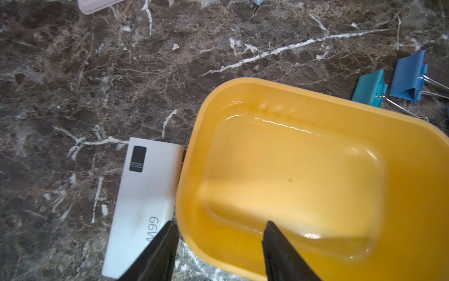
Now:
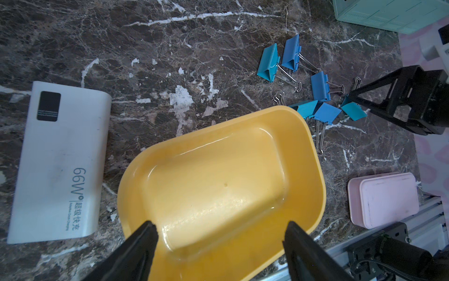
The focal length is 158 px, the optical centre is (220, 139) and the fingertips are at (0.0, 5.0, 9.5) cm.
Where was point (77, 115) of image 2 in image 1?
[156, 167]
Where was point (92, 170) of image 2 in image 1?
[163, 220]
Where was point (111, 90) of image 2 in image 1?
[184, 138]
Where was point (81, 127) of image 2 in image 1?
[158, 178]
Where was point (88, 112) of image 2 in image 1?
[164, 165]
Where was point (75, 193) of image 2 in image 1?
[149, 240]
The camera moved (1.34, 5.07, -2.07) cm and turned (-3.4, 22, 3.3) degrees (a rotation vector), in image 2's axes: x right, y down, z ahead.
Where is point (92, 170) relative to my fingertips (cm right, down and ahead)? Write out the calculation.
Match in image 1: (163, 220)
Lens distortion: small
Corrected for the turn = (163, 220) rotated by (3.4, -22, -3.3) degrees = (89, 232)
Disparity in y = 232 - 170 = 62 px
Pixels from centre = 232 - 139 = 93 px
Depth = (focal length * move down - pixels from centre * move ahead) / disparity = (158 * 5.07 - 93 * (-2.07)) / 62 = (801.06 - (-192.51)) / 62 = 993.57 / 62 = 16.0 cm
Right of the camera = (x - centre x) * depth / focal length = (92 - 220) * 16.0 / 158 = -13.0 cm
Down from the camera = (y - centre y) * depth / focal length = (170 - 139) * 16.0 / 158 = 3.1 cm
From the fingertips = (right, down, depth) - fingertips = (-13.0, 3.1, 16.0) - (0.0, 5.0, 9.5) = (-13.0, -1.9, 6.5) cm
Is that point where the fingertips would close? no
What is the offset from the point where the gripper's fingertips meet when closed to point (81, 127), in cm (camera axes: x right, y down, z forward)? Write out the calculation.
Match in image 1: (158, 178)
Lens distortion: small
Corrected for the turn = (158, 178) rotated by (3.4, -22, -3.3) degrees = (76, 184)
Disparity in y = 184 - 127 = 57 px
Pixels from centre = 184 - 139 = 45 px
Depth = (focal length * move down - pixels from centre * move ahead) / disparity = (158 * 5.07 - 45 * (-2.07)) / 57 = (801.06 - (-93.15)) / 57 = 894.21 / 57 = 15.7 cm
Right of the camera = (x - centre x) * depth / focal length = (81 - 220) * 15.7 / 158 = -13.8 cm
Down from the camera = (y - centre y) * depth / focal length = (127 - 139) * 15.7 / 158 = -1.2 cm
From the fingertips = (right, down, depth) - fingertips = (-13.8, -1.2, 15.7) - (0.0, 5.0, 9.5) = (-13.8, -6.2, 6.2) cm
Is that point where the fingertips would close? no
